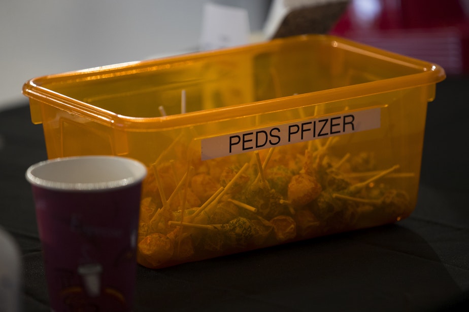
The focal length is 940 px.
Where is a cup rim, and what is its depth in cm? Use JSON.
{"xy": [87, 185], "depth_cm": 58.1}
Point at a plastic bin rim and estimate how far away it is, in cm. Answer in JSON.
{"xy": [244, 108], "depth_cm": 67.9}
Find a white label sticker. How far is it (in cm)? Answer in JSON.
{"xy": [289, 133], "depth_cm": 71.2}
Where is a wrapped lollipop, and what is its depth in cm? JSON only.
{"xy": [155, 250], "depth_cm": 68.8}
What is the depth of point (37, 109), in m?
0.745
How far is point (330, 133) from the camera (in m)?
0.730
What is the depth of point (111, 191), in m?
0.582
